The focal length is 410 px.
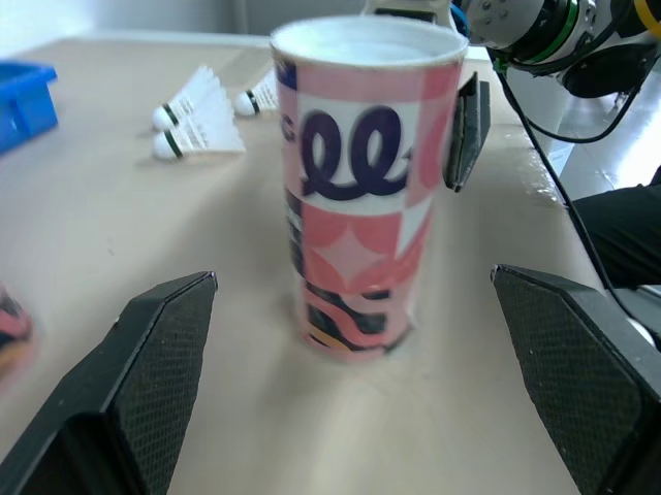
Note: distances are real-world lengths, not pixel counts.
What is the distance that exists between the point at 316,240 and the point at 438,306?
0.100 meters

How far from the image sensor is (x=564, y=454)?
7.2 centimetres

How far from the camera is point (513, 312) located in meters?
0.093

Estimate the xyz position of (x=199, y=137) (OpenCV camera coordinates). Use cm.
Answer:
(-12.3, -10.2, 37.5)

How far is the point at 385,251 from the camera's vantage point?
0.165 metres

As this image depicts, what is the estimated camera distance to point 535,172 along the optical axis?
1.186 ft

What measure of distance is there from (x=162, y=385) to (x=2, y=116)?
17.07 inches

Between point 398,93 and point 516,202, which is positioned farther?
point 516,202

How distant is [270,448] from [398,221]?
0.355 ft

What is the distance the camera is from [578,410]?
2.66 inches

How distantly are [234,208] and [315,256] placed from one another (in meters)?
0.161

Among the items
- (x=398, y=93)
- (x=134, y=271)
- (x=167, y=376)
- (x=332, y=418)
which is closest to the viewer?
(x=167, y=376)

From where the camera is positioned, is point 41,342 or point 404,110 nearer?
point 404,110

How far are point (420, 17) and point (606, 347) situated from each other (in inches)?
8.60

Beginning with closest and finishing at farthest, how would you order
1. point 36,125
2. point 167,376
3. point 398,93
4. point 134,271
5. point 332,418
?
point 167,376, point 398,93, point 332,418, point 134,271, point 36,125

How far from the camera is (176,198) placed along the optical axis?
1.067ft

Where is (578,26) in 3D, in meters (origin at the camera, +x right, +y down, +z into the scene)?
(0.186, -0.167, 0.304)

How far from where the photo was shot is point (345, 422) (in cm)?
17.8

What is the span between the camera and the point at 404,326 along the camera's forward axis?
0.212 meters

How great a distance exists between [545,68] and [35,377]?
41.0 centimetres

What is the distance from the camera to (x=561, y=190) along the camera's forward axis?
1.115ft

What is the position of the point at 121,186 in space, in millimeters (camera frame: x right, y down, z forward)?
(-179, -52, 342)

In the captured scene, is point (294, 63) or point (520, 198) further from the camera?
point (520, 198)
